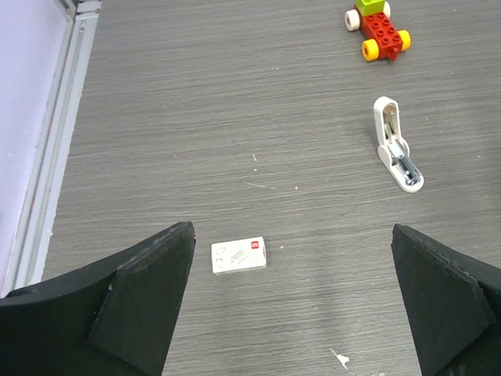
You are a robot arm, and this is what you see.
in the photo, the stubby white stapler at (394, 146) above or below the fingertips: above
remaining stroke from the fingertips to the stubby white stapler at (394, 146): 20.8 centimeters
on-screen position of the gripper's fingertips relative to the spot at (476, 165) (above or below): below
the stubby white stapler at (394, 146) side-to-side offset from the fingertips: right 11.6 centimeters
